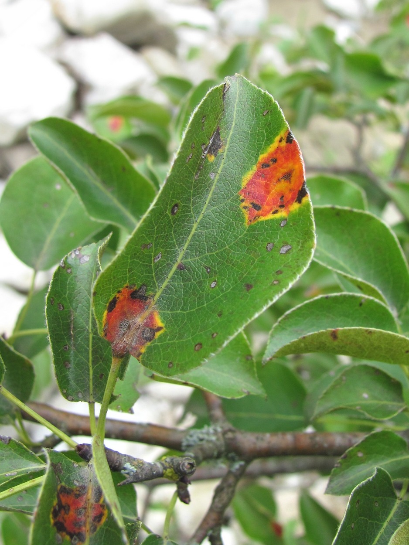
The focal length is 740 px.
farthest of the twig near (x=208, y=437) and the green stem near (x=107, y=396): the twig
the orange rust lesion near (x=274, y=181) measured width: 0.014 metres
the orange rust lesion near (x=274, y=181) major axis length: 0.022 metres
the green leaf near (x=209, y=239) est. width: 0.037 metres
the green leaf near (x=209, y=239) size along longest axis: 0.069 metres
